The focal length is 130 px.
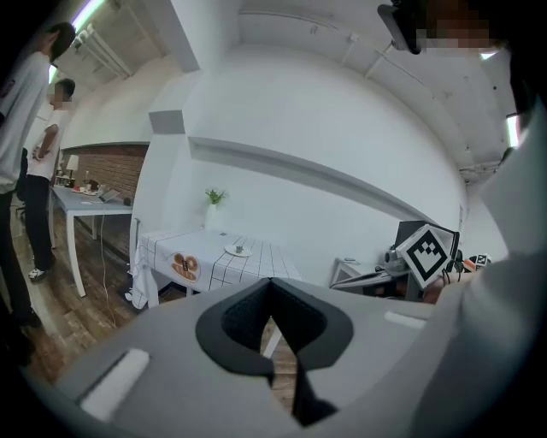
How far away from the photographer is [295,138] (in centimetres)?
89.4

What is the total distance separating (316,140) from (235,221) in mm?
934

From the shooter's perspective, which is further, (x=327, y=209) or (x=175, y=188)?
(x=327, y=209)

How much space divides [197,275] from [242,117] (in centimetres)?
110.7

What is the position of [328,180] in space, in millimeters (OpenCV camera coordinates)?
(503, -330, 1076)

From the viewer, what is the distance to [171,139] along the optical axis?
2.599 ft

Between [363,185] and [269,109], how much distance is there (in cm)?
105.4

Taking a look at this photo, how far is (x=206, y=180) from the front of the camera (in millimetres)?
1010

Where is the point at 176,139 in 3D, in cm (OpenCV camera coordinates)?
(-76.6, -63.1, 79.6)

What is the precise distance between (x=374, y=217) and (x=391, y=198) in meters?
0.28

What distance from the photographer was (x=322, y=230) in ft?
3.60

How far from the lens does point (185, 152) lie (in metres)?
0.88

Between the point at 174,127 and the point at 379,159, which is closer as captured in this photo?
the point at 174,127

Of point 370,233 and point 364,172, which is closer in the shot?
point 364,172

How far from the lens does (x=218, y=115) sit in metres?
0.84

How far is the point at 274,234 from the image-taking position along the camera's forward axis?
1072mm

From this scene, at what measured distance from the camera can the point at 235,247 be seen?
68.4 cm

